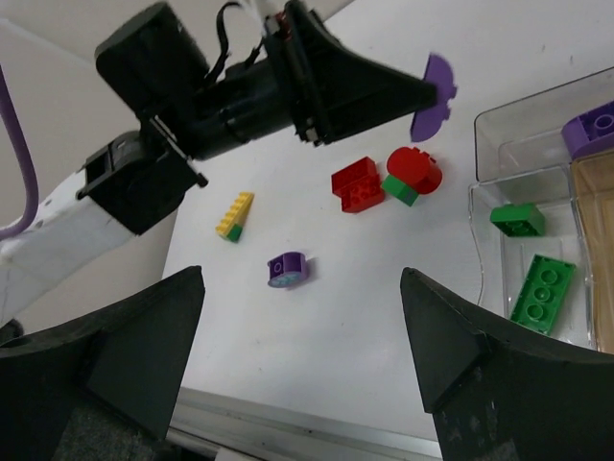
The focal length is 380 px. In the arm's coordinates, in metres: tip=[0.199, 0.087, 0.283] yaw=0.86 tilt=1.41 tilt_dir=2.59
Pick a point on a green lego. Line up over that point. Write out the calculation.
Green lego: pixel (549, 278)
Where the gripper would land: (528, 355)
Offset right in the picture ≈ 0.035 m
Offset up in the picture ≈ 0.058 m
Picture right, in the arm's axes = (cos(yaw), sin(yaw)) = (cos(0.86), sin(0.86)) = (0.652, 0.758)
Picture up, in the arm's axes = (-sin(yaw), cos(yaw)) = (-0.758, 0.652)
Move = offset right × picture right + offset up × picture up = 0.035 × (0.652, 0.758) + 0.058 × (-0.758, 0.652) = (-0.021, 0.064) m
New position = tip + move = (0.199, 0.087) + (-0.021, 0.064) = (0.178, 0.151) m
Distance to move = √((-0.021)² + 0.064²) = 0.067 m
Lined up already (within 0.02 m)? 0.067 ≥ 0.02, so no
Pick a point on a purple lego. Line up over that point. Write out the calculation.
Purple lego: pixel (427, 122)
Where the gripper would land: (528, 355)
Offset right in the picture ≈ 0.014 m (as if seen from straight overhead; perspective puts the point's pixel left of the landing spot)
Offset up in the picture ≈ 0.146 m
Picture right, in the arm's axes = (cos(yaw), sin(yaw)) = (cos(0.86), sin(0.86)) = (0.652, 0.758)
Picture up, in the arm's axes = (-sin(yaw), cos(yaw)) = (-0.758, 0.652)
Move = offset right × picture right + offset up × picture up = 0.014 × (0.652, 0.758) + 0.146 × (-0.758, 0.652) = (-0.102, 0.106) m
New position = tip + move = (0.199, 0.087) + (-0.102, 0.106) = (0.097, 0.193) m
Distance to move = √((-0.102)² + 0.106²) = 0.147 m
Lined up already (within 0.02 m)? 0.147 ≥ 0.02, so no
